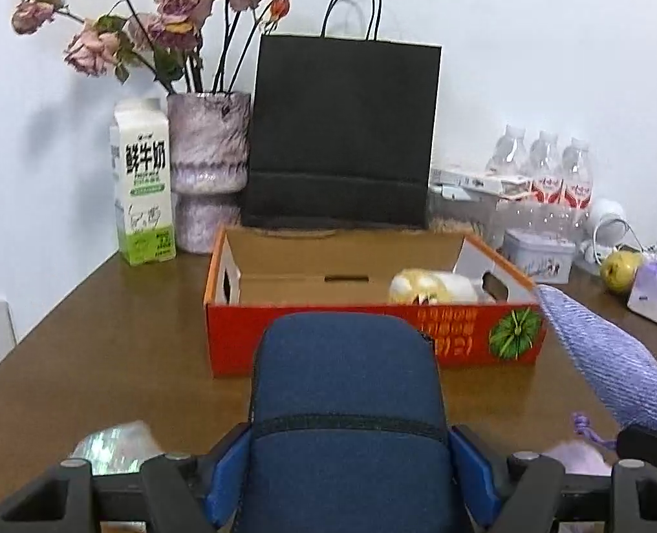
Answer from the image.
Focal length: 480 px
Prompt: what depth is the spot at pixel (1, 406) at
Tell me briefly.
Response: 34.3 centimetres.

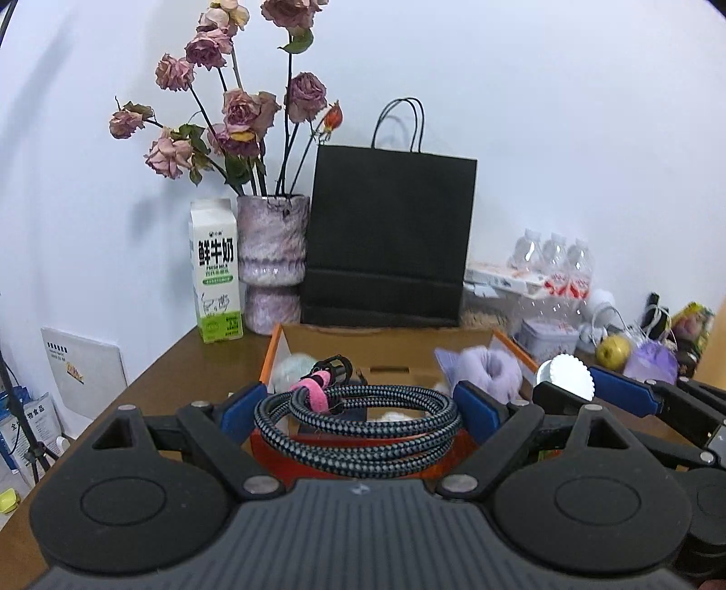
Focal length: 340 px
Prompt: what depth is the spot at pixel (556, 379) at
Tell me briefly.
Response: 16.8 centimetres.

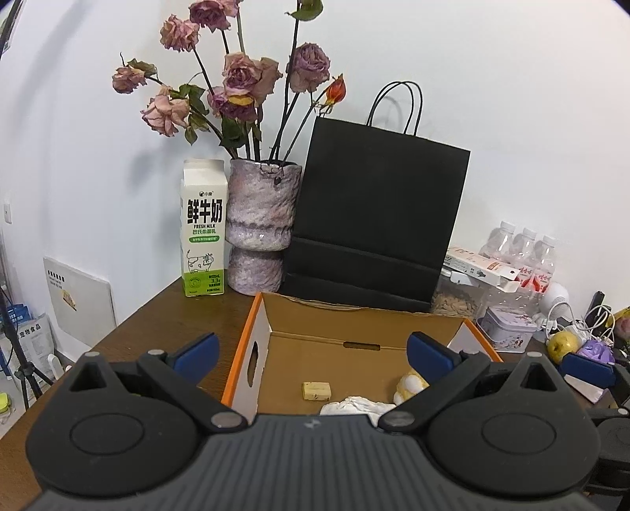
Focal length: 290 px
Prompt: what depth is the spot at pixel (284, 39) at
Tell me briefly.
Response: 46.3 centimetres.

